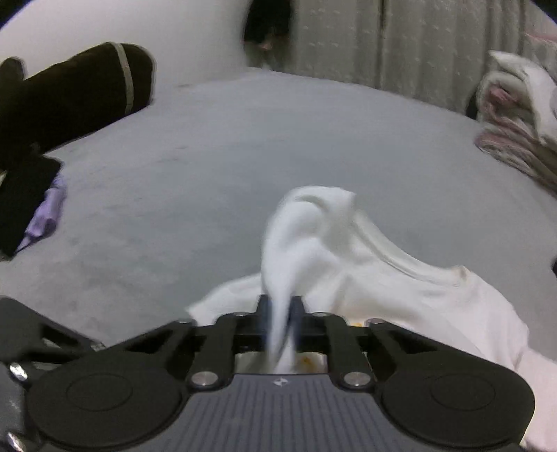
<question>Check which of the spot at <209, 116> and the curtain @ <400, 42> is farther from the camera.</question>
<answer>That would be the curtain @ <400, 42>.</answer>
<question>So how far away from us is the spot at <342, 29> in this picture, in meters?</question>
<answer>That's 1.693 m.</answer>
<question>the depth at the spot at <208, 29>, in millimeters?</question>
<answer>The camera is 1646 mm from the spot at <208, 29>.</answer>
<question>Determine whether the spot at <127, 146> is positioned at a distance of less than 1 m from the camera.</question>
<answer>yes</answer>
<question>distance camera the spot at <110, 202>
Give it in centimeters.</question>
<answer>The spot at <110, 202> sits about 35.0 cm away.</answer>
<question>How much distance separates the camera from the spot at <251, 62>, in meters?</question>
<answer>Around 2.260 m.</answer>
